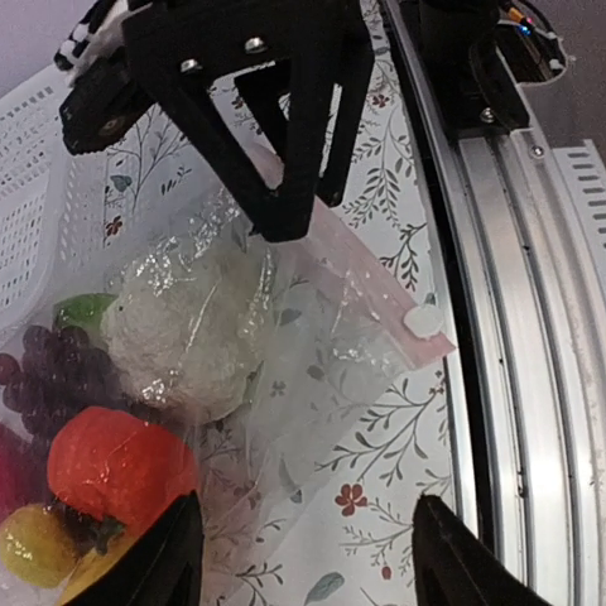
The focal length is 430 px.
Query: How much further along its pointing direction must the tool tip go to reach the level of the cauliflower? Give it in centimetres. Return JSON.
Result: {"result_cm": 12.8}
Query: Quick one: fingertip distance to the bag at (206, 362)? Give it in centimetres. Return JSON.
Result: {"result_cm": 13.5}
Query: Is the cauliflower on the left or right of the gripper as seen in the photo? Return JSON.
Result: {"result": "left"}
